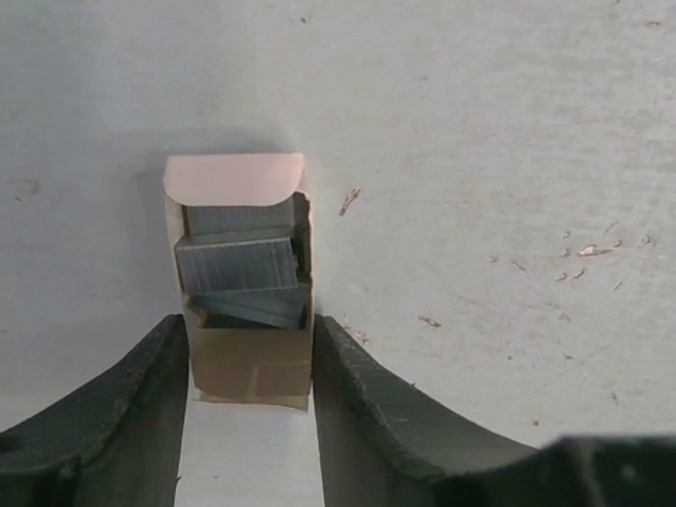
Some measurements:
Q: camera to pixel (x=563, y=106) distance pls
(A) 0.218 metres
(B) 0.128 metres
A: (B) 0.128 metres
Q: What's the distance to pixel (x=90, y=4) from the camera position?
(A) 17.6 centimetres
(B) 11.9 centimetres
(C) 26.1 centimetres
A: (B) 11.9 centimetres
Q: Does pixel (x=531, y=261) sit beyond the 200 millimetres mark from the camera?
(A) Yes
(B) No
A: (B) No
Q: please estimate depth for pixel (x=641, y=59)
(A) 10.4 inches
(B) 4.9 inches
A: (B) 4.9 inches
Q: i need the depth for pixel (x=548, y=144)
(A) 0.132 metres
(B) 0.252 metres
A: (A) 0.132 metres
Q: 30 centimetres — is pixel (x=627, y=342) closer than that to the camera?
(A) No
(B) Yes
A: (B) Yes
